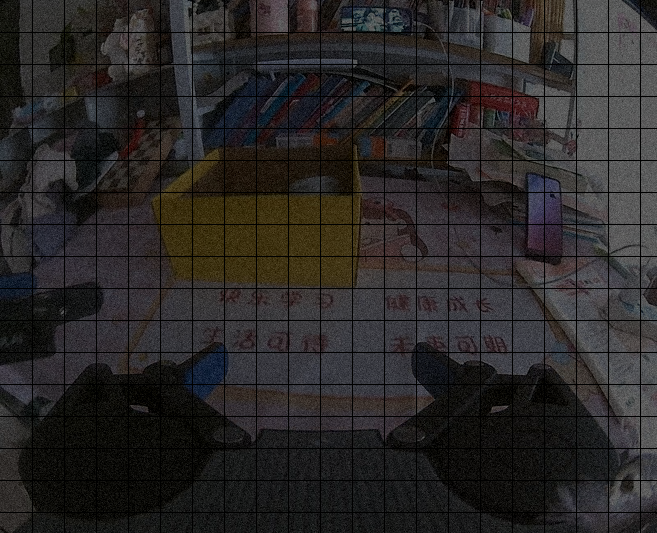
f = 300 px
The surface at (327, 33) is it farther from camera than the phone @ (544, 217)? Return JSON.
{"result": true}

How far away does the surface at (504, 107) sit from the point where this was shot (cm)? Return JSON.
{"result_cm": 58.6}

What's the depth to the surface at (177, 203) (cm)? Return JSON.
{"result_cm": 30.4}

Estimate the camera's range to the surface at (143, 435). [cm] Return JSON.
{"result_cm": 5.0}

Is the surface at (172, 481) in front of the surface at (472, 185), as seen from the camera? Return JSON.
{"result": true}

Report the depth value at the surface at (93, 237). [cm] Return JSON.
{"result_cm": 48.5}

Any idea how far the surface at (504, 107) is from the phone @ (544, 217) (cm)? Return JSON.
{"result_cm": 39.1}

